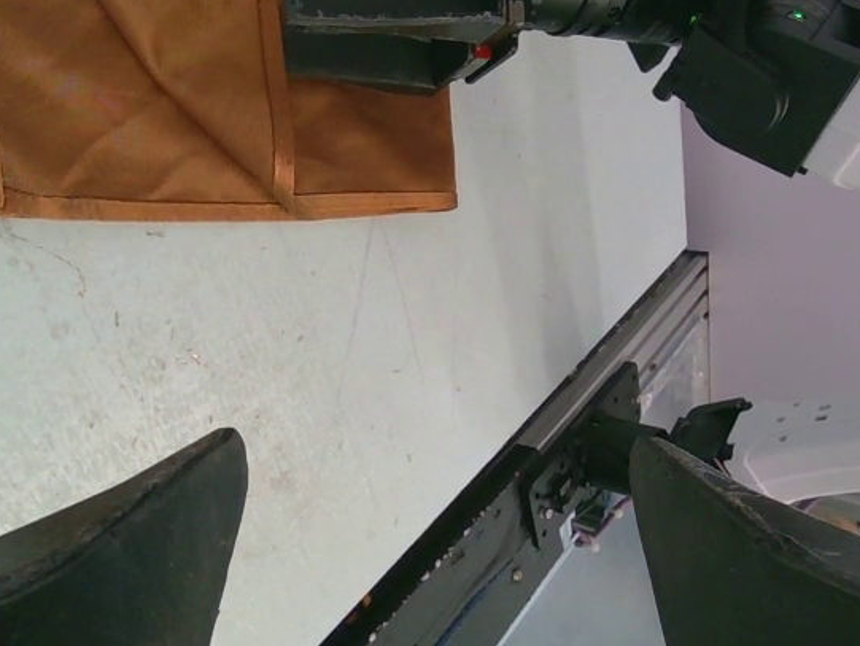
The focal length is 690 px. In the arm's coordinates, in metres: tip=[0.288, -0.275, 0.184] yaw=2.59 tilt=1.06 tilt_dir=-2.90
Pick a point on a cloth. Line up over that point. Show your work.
Cloth: pixel (143, 120)
Spot straight below the gripper: (77, 357)
Error right in the picture: about 0.033 m
Error up in the picture: about 0.088 m
Picture right, in the arm's axes = (cos(yaw), sin(yaw)) = (cos(2.59), sin(2.59)) = (-0.852, 0.524)
Picture up, in the arm's axes = (-sin(yaw), cos(yaw)) = (-0.524, -0.852)
Move = error right * picture right + error up * picture up = 0.033 * (-0.852, 0.524) + 0.088 * (-0.524, -0.852) = (-0.074, -0.058) m
Goal = tip + move = (0.288, -0.275) + (-0.074, -0.058) = (0.214, -0.333) m
Distance to move = sqrt((-0.074)^2 + (-0.058)^2) = 0.094 m
Lined up to begin with (within 0.02 m)? 0.094 >= 0.02, so no
